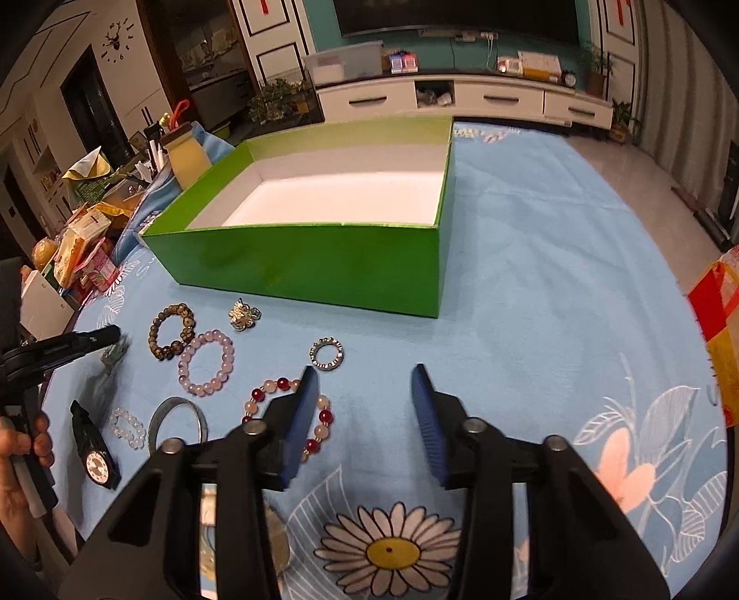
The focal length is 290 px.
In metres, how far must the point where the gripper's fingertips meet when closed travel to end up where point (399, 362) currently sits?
0.04

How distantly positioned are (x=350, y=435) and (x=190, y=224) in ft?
0.91

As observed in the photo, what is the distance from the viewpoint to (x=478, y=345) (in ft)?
0.54

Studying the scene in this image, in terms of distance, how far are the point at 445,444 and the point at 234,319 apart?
18.0cm

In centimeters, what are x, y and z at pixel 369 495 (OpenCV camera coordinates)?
(0.2, 10.0, 12.1)

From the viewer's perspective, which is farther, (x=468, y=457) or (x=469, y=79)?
(x=469, y=79)

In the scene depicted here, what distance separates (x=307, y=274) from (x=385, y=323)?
6.0 cm

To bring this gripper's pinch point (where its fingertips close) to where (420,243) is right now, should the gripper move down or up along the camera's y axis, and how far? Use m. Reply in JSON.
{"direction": "up", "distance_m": 0.064}

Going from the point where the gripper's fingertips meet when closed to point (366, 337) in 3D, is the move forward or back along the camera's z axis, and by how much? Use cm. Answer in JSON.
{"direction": "forward", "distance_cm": 5.3}

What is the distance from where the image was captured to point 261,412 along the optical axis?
16.1 cm

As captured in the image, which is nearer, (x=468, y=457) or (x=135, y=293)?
(x=468, y=457)

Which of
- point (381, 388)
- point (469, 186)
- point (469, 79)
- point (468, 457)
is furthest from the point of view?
point (469, 79)

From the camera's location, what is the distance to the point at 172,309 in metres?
0.23

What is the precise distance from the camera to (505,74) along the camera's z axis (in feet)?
3.83

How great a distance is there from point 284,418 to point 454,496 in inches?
3.84

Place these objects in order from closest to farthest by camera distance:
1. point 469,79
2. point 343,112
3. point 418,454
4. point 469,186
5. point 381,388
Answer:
point 418,454, point 381,388, point 469,186, point 469,79, point 343,112

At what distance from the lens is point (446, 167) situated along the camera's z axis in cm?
16.1

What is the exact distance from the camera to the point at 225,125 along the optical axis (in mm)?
2513

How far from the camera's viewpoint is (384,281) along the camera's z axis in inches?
6.52

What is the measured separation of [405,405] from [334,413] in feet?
0.13

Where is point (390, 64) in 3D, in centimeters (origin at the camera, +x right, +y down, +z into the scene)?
(15.3, -143.3, 128.2)

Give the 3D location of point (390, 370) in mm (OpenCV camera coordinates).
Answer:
(15, 42, 165)

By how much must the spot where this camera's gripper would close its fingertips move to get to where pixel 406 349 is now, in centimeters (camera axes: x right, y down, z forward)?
(2.4, -0.7, 4.3)

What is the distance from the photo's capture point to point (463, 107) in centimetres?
136.9

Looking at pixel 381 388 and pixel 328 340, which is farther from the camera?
pixel 328 340

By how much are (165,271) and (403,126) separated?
0.33 metres

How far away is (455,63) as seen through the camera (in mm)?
1347
